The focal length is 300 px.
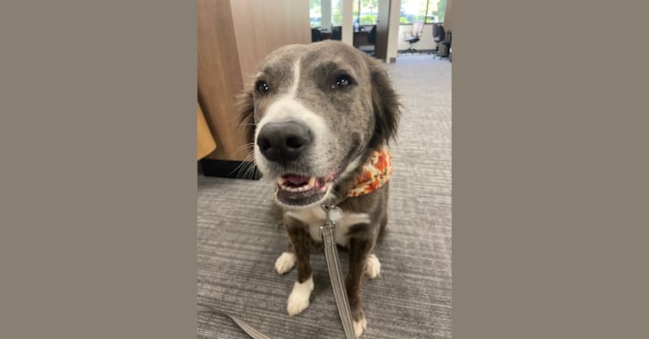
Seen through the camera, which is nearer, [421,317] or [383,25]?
[421,317]

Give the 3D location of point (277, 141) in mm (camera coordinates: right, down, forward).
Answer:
(-144, -87, 913)

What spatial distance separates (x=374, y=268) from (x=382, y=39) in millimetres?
10654

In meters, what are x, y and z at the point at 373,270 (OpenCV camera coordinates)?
(0.26, 0.55, 1.62)

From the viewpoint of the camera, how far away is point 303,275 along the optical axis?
1.49 meters

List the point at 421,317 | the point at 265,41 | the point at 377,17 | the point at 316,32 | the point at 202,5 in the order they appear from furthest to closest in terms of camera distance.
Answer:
the point at 377,17, the point at 316,32, the point at 265,41, the point at 202,5, the point at 421,317

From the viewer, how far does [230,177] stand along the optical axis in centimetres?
280

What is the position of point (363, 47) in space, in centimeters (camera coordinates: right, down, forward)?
(174, -537, 1321)

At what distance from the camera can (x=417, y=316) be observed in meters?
1.40

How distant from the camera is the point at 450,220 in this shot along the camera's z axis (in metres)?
2.03

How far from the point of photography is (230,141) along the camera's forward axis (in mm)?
2637

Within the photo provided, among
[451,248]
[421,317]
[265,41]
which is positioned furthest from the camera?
[265,41]

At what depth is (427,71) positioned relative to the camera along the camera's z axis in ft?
27.0

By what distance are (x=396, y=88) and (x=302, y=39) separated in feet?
9.70

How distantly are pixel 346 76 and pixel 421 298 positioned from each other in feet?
3.68

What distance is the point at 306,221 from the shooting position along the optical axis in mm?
1362

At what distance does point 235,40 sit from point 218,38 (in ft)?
0.47

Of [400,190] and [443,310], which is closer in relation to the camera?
[443,310]

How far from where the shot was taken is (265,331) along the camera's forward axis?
137cm

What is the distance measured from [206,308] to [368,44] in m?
13.6

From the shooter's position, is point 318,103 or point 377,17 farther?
point 377,17

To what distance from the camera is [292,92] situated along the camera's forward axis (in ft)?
3.57

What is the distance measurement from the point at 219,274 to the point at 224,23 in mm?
1754
